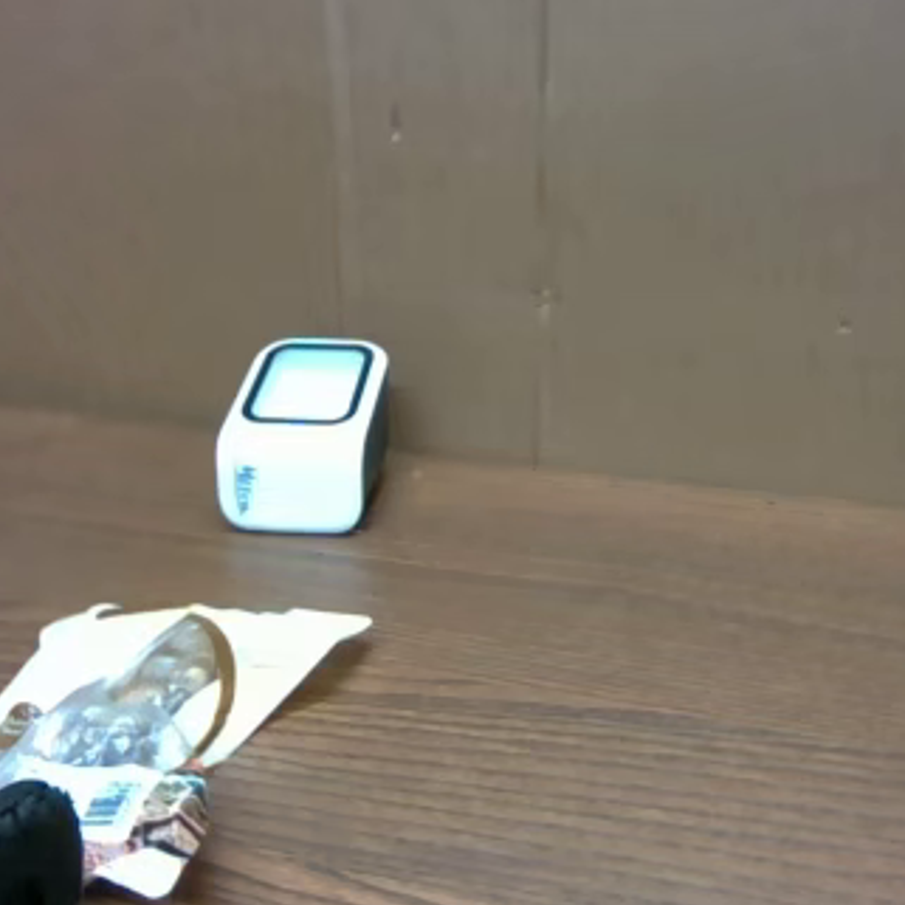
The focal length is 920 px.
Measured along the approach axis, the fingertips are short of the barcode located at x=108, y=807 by 6.2in.
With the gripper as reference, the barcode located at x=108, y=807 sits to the left.
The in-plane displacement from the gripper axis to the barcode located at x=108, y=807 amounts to 5.4in to the left and 5.8in down.
